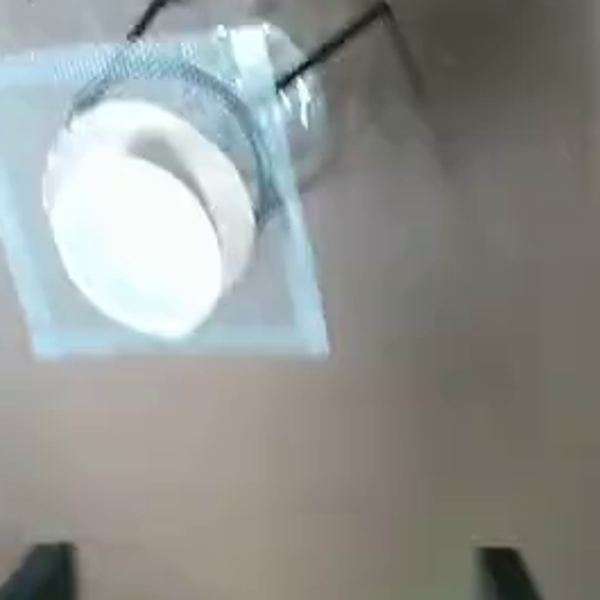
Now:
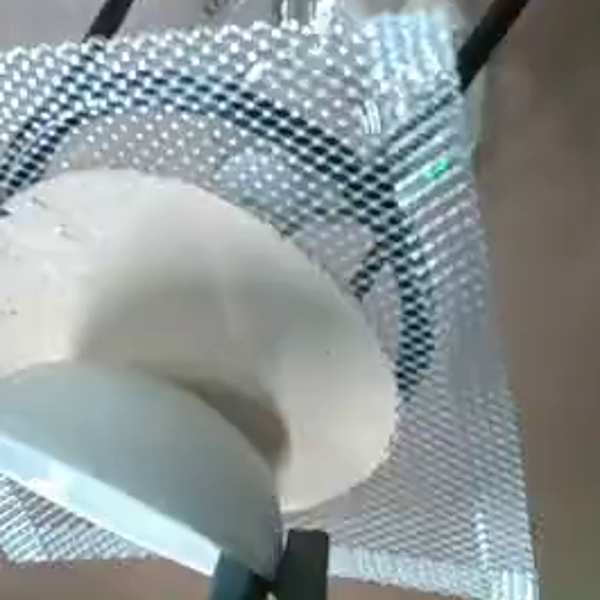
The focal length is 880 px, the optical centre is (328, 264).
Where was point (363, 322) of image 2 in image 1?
[242, 177]
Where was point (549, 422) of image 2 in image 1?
[390, 346]
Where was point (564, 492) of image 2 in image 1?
[406, 403]
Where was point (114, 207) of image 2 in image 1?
[129, 123]
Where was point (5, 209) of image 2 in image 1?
[75, 127]
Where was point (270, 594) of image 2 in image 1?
on the gripper
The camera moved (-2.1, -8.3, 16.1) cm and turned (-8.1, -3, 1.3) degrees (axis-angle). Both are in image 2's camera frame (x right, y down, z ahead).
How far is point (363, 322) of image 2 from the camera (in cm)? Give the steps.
Match in image 1: (242, 177)
Lens distortion: small
Corrected for the turn = (242, 177) rotated by (8.1, 3, -1.3) degrees = (283, 51)
Shift in y = 51 − 322 = -271 px
Pixels from centre = 51 − 264 = -213 px
Depth = (focal length × move down − pixels from centre × move ahead) / shift = (880 × (-8.3) − (-213) × 16.1) / (-271) = (-7304 − (-3429.3)) / (-271) = -3874.7 / (-271) = 14.3 cm
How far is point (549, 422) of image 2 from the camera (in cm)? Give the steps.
Match in image 1: (390, 346)
Lens distortion: small
Corrected for the turn = (390, 346) rotated by (8.1, 3, -1.3) degrees = (437, 219)
Shift in y = 219 − 422 = -203 px
Pixels from centre = 219 − 264 = -45 px
Depth = (focal length × move down − pixels from centre × move ahead) / shift = (880 × (-8.3) − (-45) × 16.1) / (-203) = (-7304 − (-724.5)) / (-203) = -6579.5 / (-203) = 32.4 cm
